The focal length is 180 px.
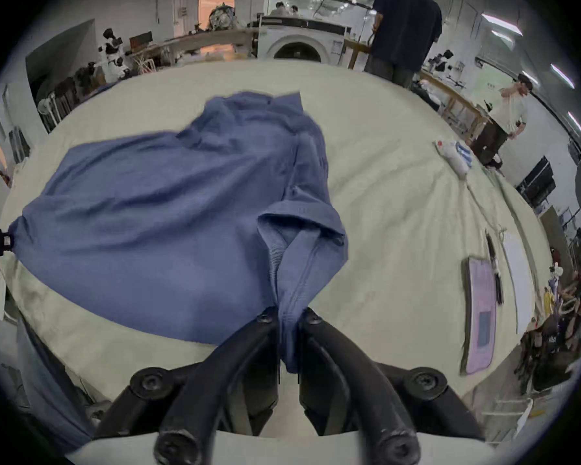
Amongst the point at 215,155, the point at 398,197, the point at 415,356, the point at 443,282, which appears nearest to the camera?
the point at 415,356

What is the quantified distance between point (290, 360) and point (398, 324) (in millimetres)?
104

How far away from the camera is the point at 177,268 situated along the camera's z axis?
182 millimetres

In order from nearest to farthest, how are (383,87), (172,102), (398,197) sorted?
(398,197)
(172,102)
(383,87)

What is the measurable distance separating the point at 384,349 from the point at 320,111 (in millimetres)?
390

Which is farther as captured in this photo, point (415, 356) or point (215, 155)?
point (215, 155)

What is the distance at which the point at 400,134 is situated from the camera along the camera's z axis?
0.317 meters

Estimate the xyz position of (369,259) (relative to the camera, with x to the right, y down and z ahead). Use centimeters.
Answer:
(7.9, 2.7, 17.2)

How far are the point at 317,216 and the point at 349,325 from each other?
0.117 meters

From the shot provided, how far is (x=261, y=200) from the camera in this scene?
0.228 metres

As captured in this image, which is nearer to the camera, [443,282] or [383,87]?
[443,282]

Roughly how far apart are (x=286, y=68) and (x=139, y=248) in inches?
28.56

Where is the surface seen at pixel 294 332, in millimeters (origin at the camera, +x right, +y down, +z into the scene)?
(3, 76, 127)

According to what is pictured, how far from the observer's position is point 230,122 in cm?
27.8

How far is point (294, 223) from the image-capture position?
0.200 meters

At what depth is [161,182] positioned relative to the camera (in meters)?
0.216

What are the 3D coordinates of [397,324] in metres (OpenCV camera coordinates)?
(0.101, 0.086, 0.141)

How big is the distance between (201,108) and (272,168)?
22.6 centimetres

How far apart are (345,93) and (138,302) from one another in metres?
0.619

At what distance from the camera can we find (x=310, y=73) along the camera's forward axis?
480 millimetres

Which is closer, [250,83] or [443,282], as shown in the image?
[443,282]

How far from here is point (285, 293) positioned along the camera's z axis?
15.0 cm

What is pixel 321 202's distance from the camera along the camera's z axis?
220 millimetres
